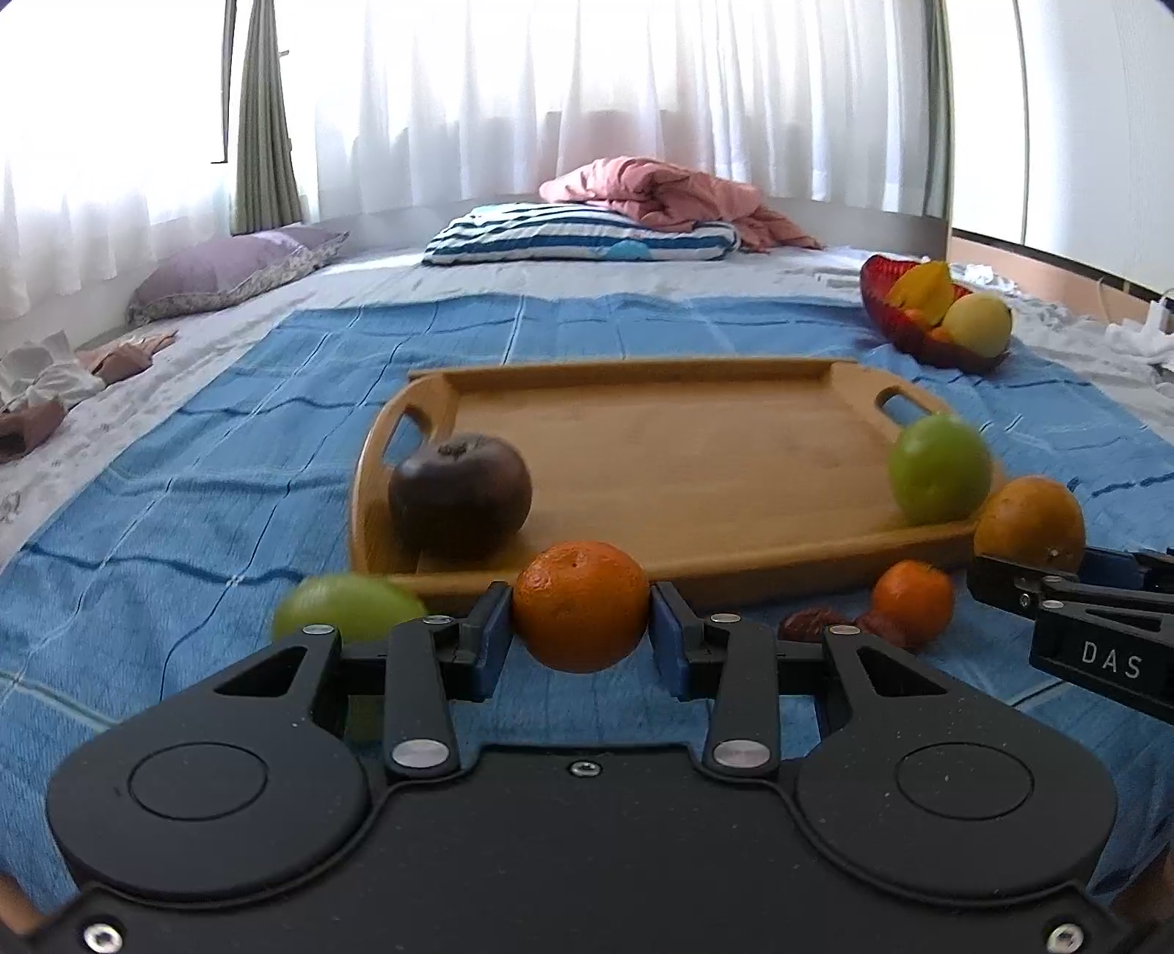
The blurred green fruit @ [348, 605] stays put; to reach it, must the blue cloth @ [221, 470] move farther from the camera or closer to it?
closer
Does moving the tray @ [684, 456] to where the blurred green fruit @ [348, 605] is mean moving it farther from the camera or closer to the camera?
closer
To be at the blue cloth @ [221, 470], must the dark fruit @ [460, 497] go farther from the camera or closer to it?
farther
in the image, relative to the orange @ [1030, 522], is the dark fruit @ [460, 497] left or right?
left
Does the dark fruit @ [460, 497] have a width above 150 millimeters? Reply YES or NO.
NO
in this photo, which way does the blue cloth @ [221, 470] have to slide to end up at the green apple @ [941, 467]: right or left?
right
